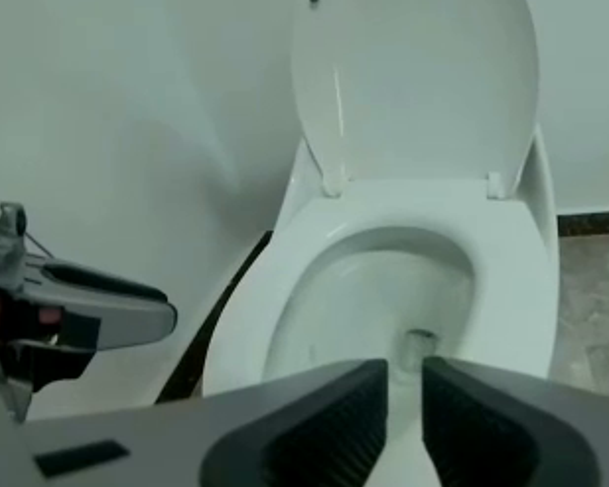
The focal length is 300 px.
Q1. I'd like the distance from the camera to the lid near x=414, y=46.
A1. It's about 33.6 centimetres away.

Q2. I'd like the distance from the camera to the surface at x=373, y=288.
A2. It's about 50.0 centimetres away.

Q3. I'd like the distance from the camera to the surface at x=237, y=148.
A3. It's about 97.7 centimetres away.

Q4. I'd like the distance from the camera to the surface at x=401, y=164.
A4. It's about 42.6 centimetres away.

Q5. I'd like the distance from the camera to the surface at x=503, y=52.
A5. It's about 26.6 centimetres away.

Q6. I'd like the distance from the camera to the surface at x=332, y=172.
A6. It's about 49.8 centimetres away.

